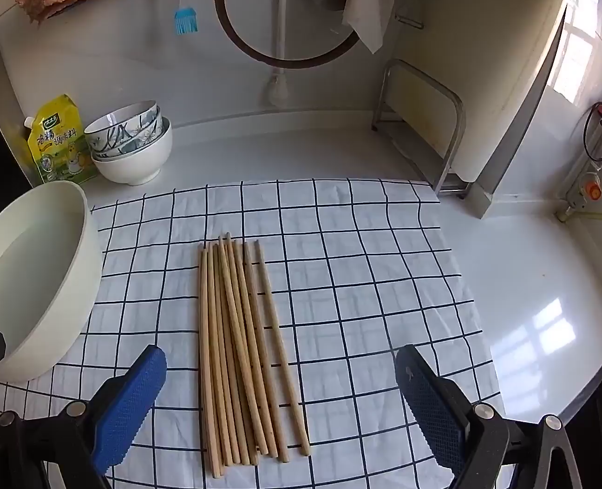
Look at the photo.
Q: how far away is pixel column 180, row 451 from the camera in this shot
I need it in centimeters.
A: 18.4 centimeters
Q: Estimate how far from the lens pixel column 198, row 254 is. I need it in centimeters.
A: 31.9 centimeters
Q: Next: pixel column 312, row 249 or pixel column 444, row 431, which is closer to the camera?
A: pixel column 444, row 431
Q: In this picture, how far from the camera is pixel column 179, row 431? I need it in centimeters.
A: 19.6 centimeters
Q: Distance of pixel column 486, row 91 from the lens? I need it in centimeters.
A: 25.4 centimeters
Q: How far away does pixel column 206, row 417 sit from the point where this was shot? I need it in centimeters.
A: 20.2 centimeters
